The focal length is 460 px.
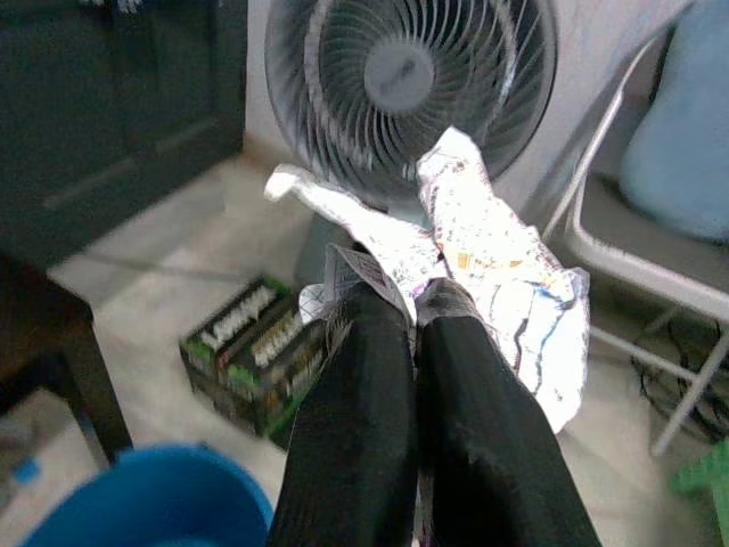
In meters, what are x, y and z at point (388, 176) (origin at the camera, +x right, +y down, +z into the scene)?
(0.025, -0.094, 0.460)

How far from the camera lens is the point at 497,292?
0.387ft

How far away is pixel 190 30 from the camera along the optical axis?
3.515ft

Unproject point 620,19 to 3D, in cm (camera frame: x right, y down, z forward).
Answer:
(53.2, -51.9, 93.8)

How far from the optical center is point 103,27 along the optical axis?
88.0 centimetres

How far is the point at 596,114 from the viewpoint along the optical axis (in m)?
1.047

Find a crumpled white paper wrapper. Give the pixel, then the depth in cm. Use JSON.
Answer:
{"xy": [491, 267], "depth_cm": 12.2}

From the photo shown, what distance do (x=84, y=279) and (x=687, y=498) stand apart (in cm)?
131.1

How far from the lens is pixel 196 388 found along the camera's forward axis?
0.832 m

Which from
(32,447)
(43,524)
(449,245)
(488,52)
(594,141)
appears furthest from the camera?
(594,141)

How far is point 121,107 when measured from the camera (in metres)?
0.982

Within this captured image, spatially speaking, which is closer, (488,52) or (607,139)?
(488,52)

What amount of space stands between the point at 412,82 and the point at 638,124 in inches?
29.73

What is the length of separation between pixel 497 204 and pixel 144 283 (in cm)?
102.3

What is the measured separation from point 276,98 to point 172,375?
25.26 inches

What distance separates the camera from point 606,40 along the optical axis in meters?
0.965

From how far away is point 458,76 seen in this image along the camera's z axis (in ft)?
1.333

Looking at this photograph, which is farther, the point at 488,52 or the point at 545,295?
the point at 488,52
